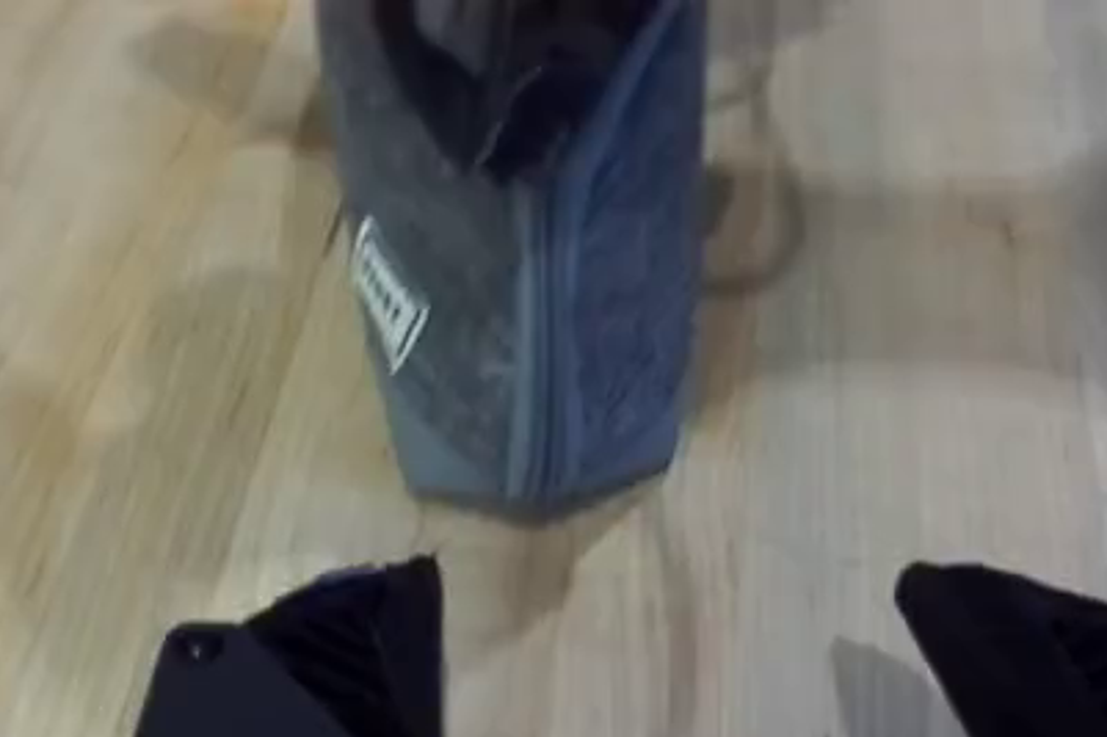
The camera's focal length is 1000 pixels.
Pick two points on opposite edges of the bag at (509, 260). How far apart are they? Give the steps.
Real span: about 9.0 cm
Edges: (351, 260), (699, 260)
Span in the image = 699 - 351 = 348 px
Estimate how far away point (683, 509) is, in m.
0.27
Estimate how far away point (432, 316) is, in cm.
24.2
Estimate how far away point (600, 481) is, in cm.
25.7
